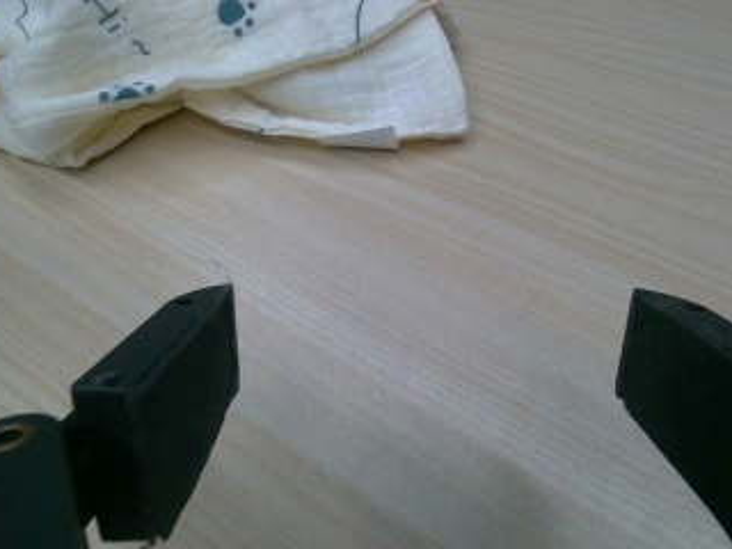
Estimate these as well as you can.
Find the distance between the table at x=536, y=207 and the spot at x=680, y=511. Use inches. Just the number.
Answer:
4.1
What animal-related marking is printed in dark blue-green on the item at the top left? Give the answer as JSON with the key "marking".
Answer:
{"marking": "paw prints"}
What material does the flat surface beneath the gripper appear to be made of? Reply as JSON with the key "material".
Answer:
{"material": "wood"}
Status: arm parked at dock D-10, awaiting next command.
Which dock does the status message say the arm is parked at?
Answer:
Dock D-10
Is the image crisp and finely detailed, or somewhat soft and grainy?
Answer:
The image is somewhat soft and grainy.
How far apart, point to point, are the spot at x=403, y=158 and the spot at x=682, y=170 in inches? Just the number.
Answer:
4.3
